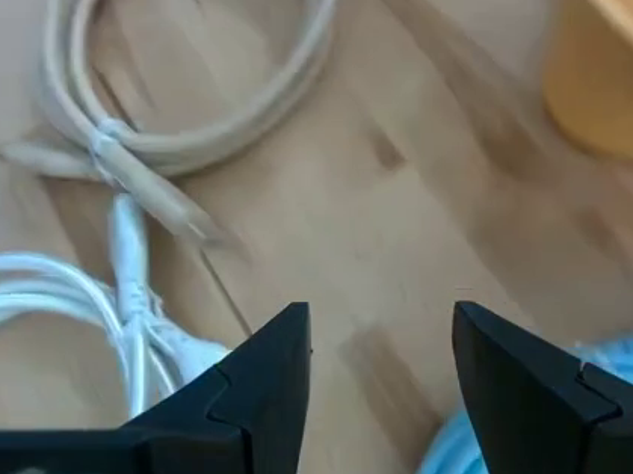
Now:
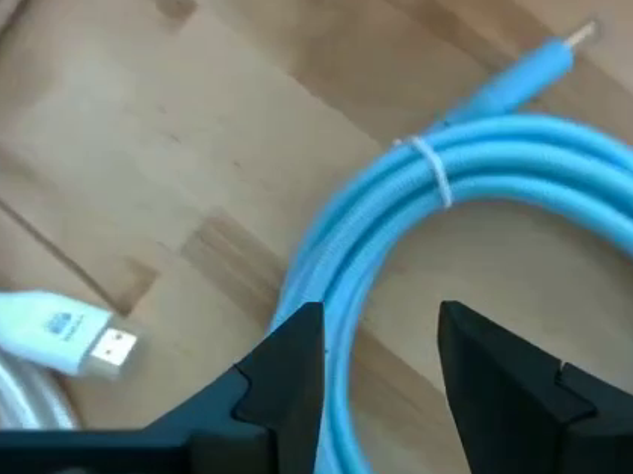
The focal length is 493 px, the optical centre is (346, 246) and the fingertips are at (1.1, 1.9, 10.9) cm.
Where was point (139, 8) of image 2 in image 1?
[360, 150]
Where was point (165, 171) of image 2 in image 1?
[345, 281]
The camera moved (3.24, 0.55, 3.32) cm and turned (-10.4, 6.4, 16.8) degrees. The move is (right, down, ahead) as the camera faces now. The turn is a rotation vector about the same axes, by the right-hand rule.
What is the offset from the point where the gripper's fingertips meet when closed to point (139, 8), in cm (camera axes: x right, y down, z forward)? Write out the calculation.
Match in image 1: (360, 150)
Lens distortion: small
With the camera's turn undone = (360, 150) rotated by (10.4, -6.4, -16.8) degrees = (261, 61)
Parallax in x = 261 - 139 = 122 px
Pixels from centre = 261 - 346 = -85 px
Depth = (focal length * move right - pixels from centre * move ahead) / parallax = (493 * 3.24 - (-85) * 3.32) / 122 = (1597.32 - (-282.2)) / 122 = 1879.52 / 122 = 15.4 cm
Right of the camera = (x - centre x) * depth / focal length = (139 - 346) * 15.4 / 493 = -6.5 cm
Down from the camera = (y - centre y) * depth / focal length = (8 - 246) * 15.4 / 493 = -7.4 cm
Offset = (right, down, depth) - fingertips = (-6.5, -7.4, 15.4) - (1.1, 1.9, 10.9) = (-7.6, -9.3, 4.5) cm
Would closing now pinch that exact spot? no
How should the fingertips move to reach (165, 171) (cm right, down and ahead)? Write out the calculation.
Match in image 1: (345, 281)
Lens distortion: small
With the camera's turn undone = (345, 281) rotated by (10.4, -6.4, -16.8) degrees = (287, 199)
Parallax in x = 287 - 165 = 122 px
Pixels from centre = 287 - 346 = -59 px
Depth = (focal length * move right - pixels from centre * move ahead) / parallax = (493 * 3.24 - (-59) * 3.32) / 122 = (1597.32 - (-195.88)) / 122 = 1793.2 / 122 = 14.7 cm
Right of the camera = (x - centre x) * depth / focal length = (165 - 346) * 14.7 / 493 = -5.4 cm
Down from the camera = (y - centre y) * depth / focal length = (171 - 246) * 14.7 / 493 = -2.2 cm
Offset = (right, down, depth) - fingertips = (-5.4, -2.2, 14.7) - (1.1, 1.9, 10.9) = (-6.5, -4.1, 3.8) cm
Would closing now pinch that exact spot? no
